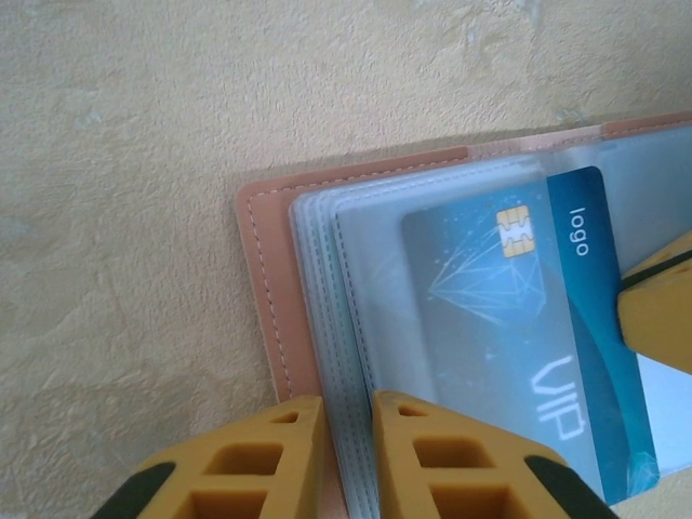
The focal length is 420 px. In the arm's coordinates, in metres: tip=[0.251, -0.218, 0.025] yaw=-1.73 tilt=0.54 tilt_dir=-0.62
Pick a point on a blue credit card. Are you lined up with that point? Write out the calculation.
Blue credit card: at (515, 273)
Where the gripper would land: (343, 408)
Gap right in the picture ≈ 0.040 m
Gap up in the picture ≈ 0.031 m
Picture right, in the arm's axes = (cos(yaw), sin(yaw)) = (cos(-1.73), sin(-1.73)) = (-0.159, -0.987)
Picture up, in the arm's axes = (-sin(yaw), cos(yaw)) = (0.987, -0.159)
Move = gap right × picture right + gap up × picture up = 0.040 × (-0.159, -0.987) + 0.031 × (0.987, -0.159) = (0.024, -0.044) m
Goal = tip + move = (0.251, -0.218) + (0.024, -0.044) = (0.275, -0.262) m
Length of the move = √(0.024² + (-0.044)²) = 0.050 m
Lined up (within 0.02 m)? 0.050 ≥ 0.02, so no
